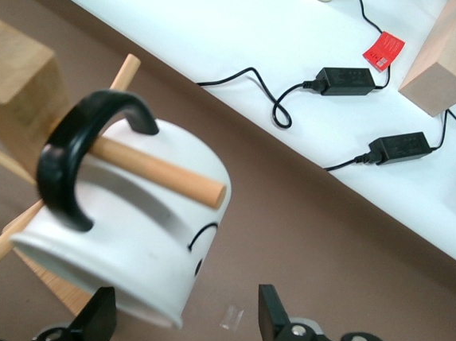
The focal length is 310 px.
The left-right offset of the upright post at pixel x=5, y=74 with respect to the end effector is 5.4 cm left.
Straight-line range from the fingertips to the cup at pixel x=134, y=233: 5.6 cm.
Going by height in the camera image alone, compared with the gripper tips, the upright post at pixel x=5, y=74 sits higher.
